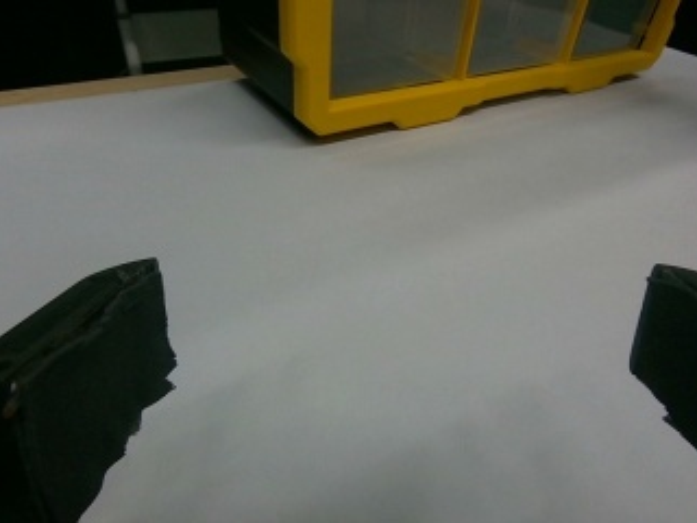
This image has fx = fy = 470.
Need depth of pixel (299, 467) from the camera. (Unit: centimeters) roughly 14.4 centimeters
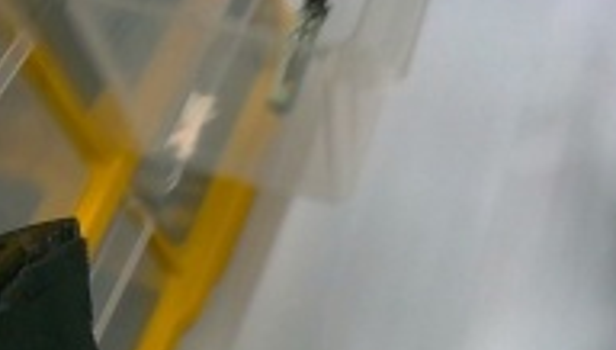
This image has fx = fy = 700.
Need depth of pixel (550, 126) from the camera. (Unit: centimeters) roughly 37.0 centimeters
